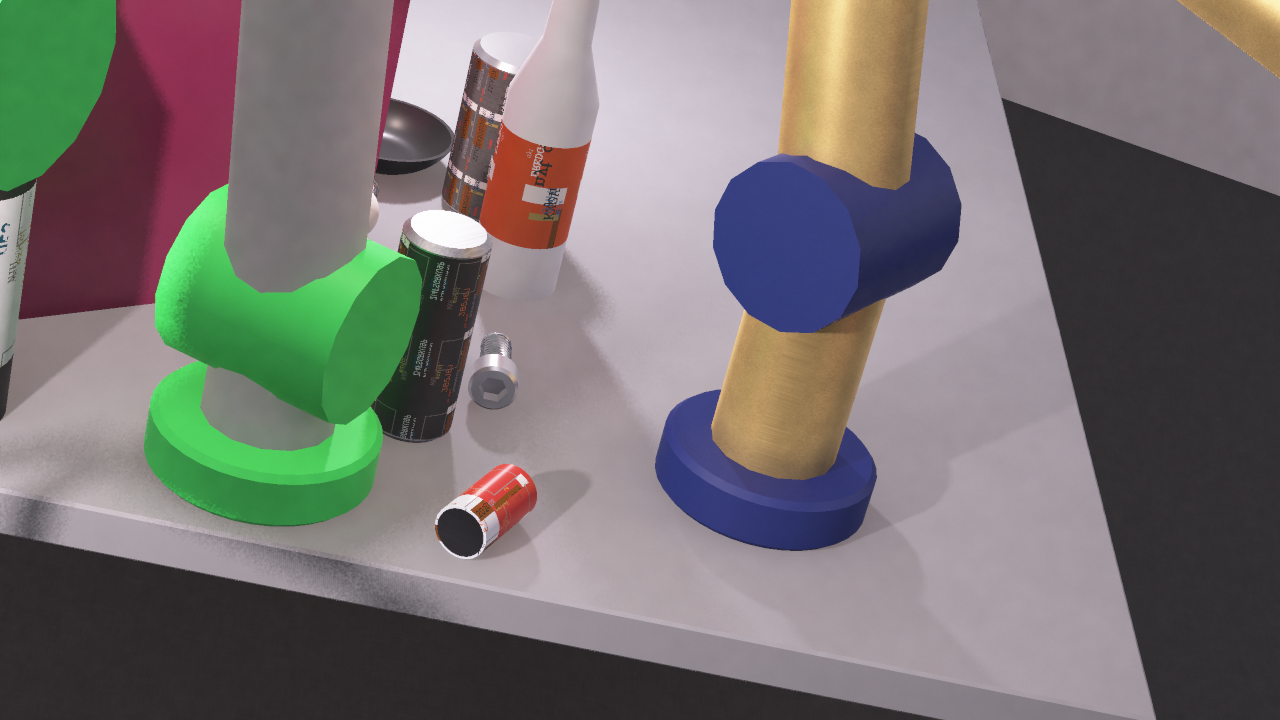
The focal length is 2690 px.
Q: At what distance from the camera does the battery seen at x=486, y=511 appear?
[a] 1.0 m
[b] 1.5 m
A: [b] 1.5 m
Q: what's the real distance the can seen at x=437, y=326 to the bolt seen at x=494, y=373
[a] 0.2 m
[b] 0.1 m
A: [b] 0.1 m
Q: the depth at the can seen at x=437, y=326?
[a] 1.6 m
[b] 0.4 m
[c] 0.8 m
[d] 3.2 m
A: [a] 1.6 m
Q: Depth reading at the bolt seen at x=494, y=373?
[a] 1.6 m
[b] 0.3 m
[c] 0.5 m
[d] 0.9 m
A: [a] 1.6 m
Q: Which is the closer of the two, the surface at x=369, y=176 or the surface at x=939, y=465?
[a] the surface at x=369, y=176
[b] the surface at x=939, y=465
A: [a] the surface at x=369, y=176
